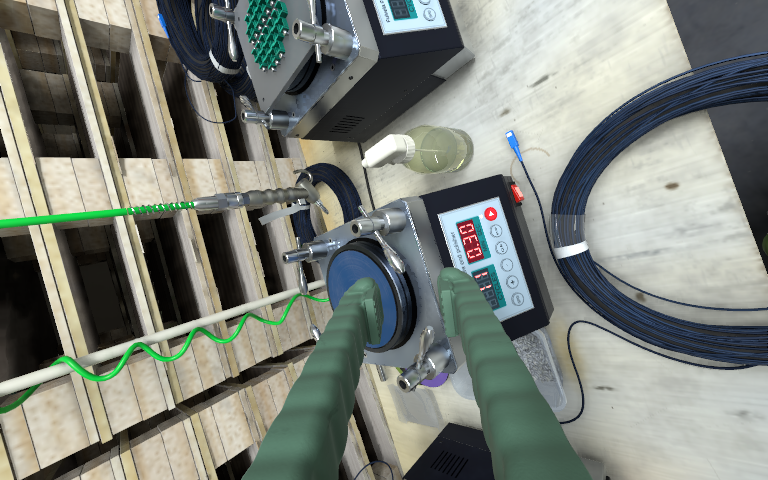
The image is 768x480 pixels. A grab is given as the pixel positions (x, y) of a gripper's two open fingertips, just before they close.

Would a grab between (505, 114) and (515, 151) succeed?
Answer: No

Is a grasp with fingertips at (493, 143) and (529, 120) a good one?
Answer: Yes

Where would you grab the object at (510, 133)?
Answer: [[502, 146], [525, 135]]

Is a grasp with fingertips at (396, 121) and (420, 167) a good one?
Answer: Yes

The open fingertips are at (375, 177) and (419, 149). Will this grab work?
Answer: Yes

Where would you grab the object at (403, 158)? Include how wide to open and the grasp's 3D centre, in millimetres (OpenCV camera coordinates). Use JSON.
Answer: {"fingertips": [[381, 179], [418, 128]], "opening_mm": 85, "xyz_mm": [19, -105, 370]}

